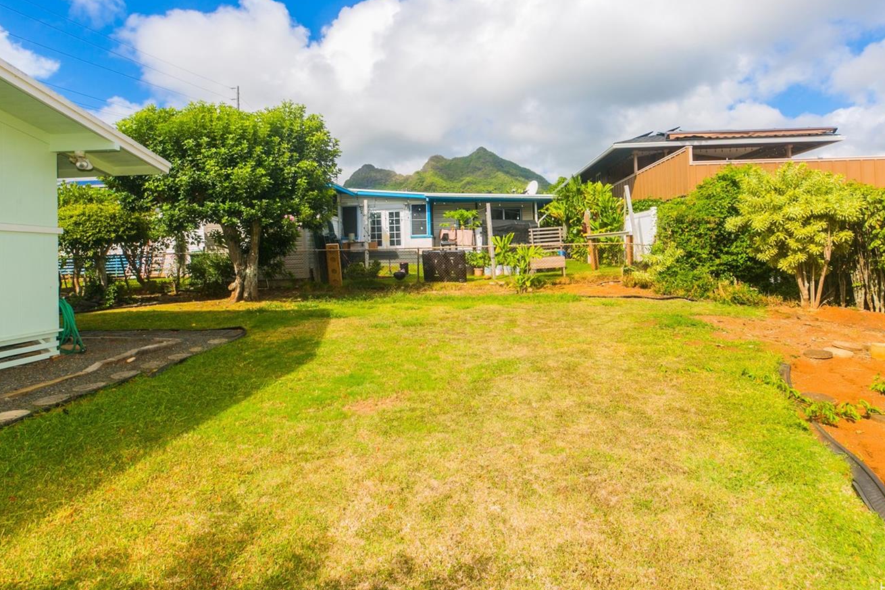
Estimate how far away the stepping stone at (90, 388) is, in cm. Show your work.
Edge pixels: (72, 391), (108, 383)
Real size ≈ 35.4 cm
Apparent size = √((108 - 72)² + (391 - 383)²) = 37 px
Focal length ≈ 440 px
Depth = focal length × real size / apparent size = 440 × 35.4 / 37 = 421.0 cm
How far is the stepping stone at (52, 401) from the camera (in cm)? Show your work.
Edge pixels: (33, 405), (71, 396)
Real size ≈ 34.6 cm
Apparent size = √((71 - 33)² + (405 - 396)²) = 39 px
Depth = focal length × real size / apparent size = 440 × 34.6 / 39 = 390.4 cm
